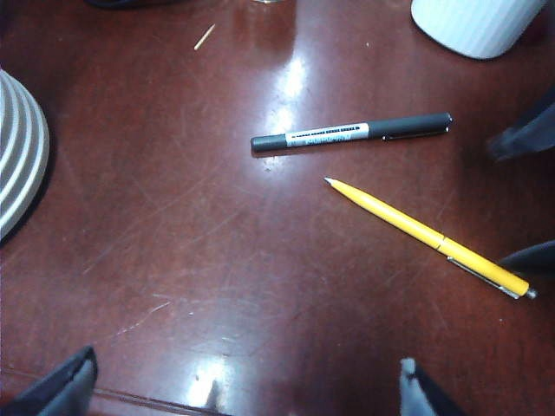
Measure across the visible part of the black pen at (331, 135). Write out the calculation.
Actual size ≈ 13.4 cm
Opposite edges: (252, 145), (451, 122)
Apparent size = sqrt((451 - 252)^2 + (145 - 122)^2) = 200 px
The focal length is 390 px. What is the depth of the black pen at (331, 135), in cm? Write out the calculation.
Distance from the camera = focal length * actual size / apparent size = 390 * 13.4 / 200 = 26.1 cm
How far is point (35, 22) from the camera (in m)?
0.313
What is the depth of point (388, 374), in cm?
20.7
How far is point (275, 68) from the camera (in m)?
0.297
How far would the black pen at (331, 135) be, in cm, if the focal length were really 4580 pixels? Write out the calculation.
Distance from the camera = focal length * actual size / apparent size = 4580 * 13.4 / 200 = 306.9 cm
